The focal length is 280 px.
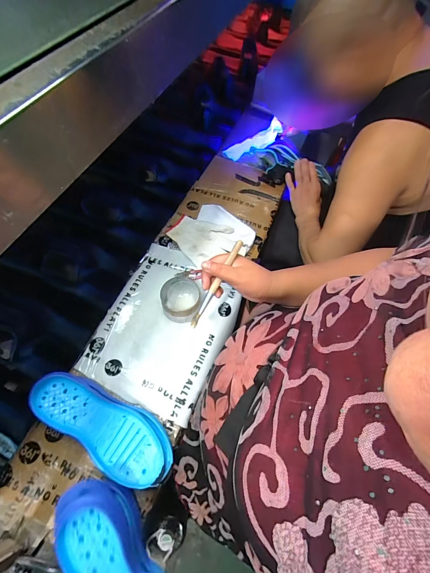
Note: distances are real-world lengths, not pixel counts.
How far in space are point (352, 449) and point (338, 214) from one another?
0.49 meters

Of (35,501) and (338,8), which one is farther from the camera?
(338,8)

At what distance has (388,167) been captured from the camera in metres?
0.52

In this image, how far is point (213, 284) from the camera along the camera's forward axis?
0.44m

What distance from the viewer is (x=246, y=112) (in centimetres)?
106.1

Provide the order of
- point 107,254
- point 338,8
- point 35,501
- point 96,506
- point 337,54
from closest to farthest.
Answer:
point 96,506 → point 35,501 → point 338,8 → point 337,54 → point 107,254

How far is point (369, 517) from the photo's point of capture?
0.508ft

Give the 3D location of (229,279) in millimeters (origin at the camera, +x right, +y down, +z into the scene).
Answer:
(23, -10, 426)

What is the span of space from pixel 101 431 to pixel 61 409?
7.5cm

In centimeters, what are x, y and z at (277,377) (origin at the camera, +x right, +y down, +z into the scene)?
(6.3, 9.1, 28.2)

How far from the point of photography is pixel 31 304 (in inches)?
25.48

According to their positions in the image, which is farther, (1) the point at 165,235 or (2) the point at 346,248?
(1) the point at 165,235

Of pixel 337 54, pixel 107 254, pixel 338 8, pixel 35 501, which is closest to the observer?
pixel 35 501

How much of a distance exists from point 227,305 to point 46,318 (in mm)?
412

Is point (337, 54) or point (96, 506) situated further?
point (337, 54)

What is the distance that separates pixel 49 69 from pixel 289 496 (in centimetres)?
43.8

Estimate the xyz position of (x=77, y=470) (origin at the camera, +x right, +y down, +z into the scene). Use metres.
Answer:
(-0.230, 0.309, 0.471)

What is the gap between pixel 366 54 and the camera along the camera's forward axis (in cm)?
57.9

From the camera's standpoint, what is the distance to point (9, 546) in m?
0.38

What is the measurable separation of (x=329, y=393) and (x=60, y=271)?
0.64 m

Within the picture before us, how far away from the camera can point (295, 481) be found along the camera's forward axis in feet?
0.69

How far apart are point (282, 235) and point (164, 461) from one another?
610mm

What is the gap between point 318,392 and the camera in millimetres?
234
